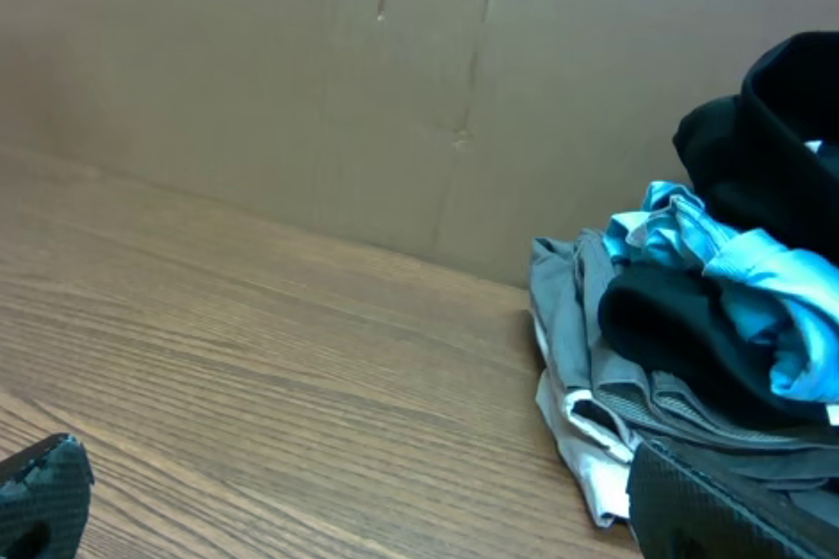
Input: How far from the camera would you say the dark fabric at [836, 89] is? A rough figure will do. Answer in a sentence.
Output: The depth is 33 centimetres.
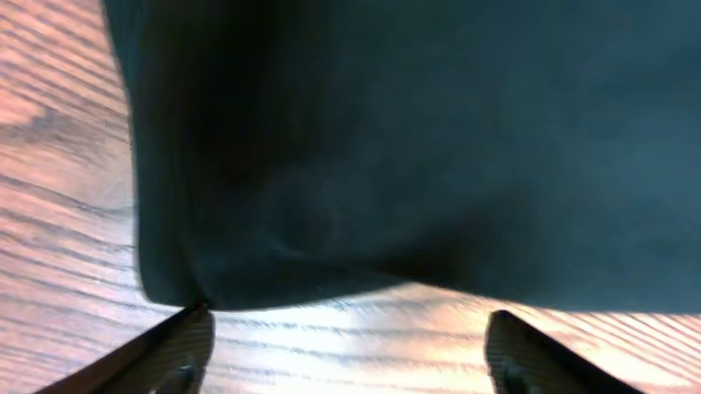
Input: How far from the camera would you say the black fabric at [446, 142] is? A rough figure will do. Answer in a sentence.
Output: The depth is 10 centimetres.
